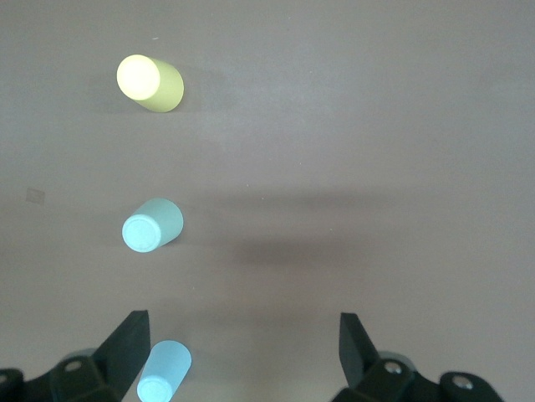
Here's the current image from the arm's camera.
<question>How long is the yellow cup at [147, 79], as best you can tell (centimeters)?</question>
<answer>Looks like 9.9 cm.</answer>
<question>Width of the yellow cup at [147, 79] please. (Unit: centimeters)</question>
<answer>That'd be about 6.8 cm.</answer>
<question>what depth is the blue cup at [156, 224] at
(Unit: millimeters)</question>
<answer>I'd say 456 mm.</answer>
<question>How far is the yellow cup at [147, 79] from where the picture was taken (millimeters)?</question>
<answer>415 mm from the camera.</answer>
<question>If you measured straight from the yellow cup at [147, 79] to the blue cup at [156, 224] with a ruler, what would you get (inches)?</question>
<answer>Just about 7.6 in.</answer>
